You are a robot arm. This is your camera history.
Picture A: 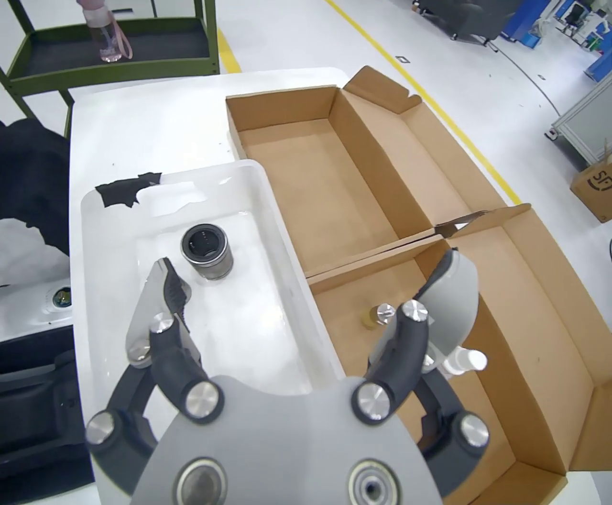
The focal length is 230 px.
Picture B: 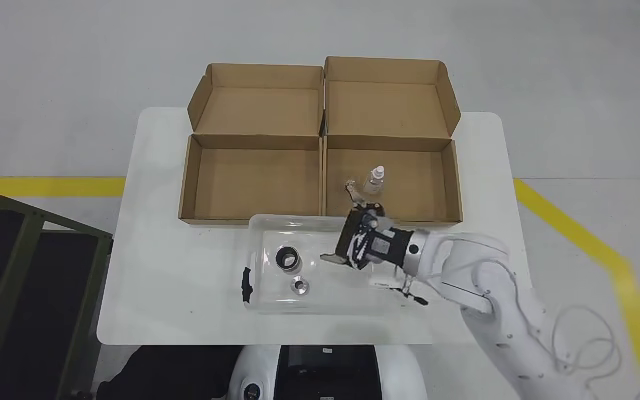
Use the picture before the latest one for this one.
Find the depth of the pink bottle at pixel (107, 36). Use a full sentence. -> The pink bottle at pixel (107, 36) sits 26.1 inches from the camera.
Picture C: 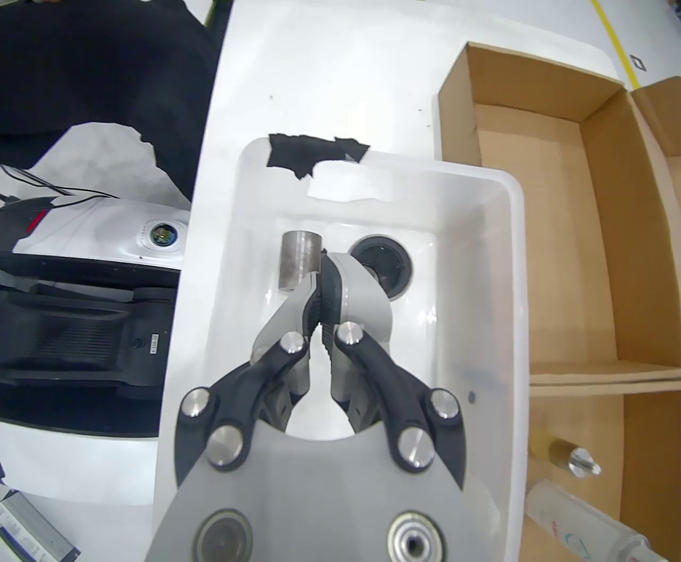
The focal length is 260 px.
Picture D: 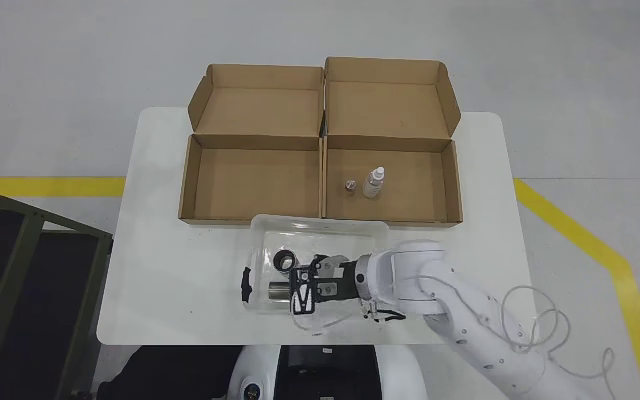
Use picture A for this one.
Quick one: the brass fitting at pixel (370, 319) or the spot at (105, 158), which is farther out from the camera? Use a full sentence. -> Out of the spot at (105, 158) and the brass fitting at pixel (370, 319), the one further from the camera is the spot at (105, 158).
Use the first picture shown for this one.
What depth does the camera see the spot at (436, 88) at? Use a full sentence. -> The spot at (436, 88) sits 67.6 inches from the camera.
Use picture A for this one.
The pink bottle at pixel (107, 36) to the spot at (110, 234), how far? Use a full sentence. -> Taking depth into account, the pink bottle at pixel (107, 36) and the spot at (110, 234) are 33.8 inches apart.
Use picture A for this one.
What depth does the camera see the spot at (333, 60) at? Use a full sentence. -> The depth at the spot at (333, 60) is 64.6 inches.
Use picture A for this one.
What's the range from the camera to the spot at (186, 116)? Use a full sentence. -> The estimated depth of the spot at (186, 116) from the camera is 16.7 inches.
